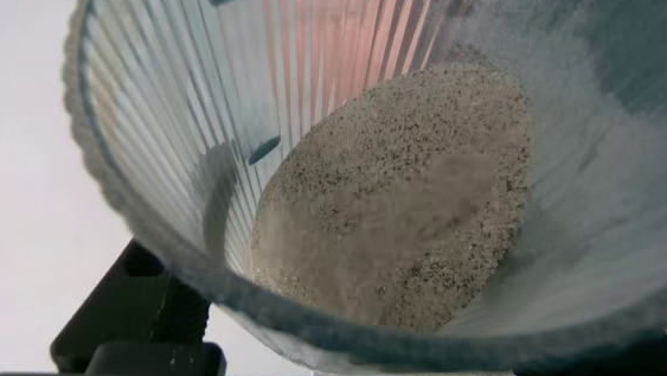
the point at (1, 261) range from camera = 31.4 cm
the point at (18, 323) to the point at (11, 234) straight line = 7.8 cm
viewer distance to the point at (18, 323) = 31.7 cm
true distance the point at (1, 261) to the point at (37, 37) = 19.3 cm
